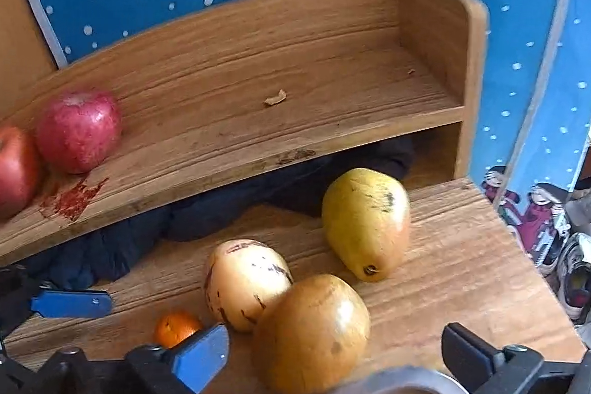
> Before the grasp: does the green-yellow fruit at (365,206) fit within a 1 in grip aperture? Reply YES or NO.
NO
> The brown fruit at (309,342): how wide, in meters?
Close to 0.064 m.
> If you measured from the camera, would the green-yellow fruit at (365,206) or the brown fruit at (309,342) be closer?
Closer: the brown fruit
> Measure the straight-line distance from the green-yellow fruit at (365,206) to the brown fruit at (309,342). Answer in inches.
I'd say 3.2 in.
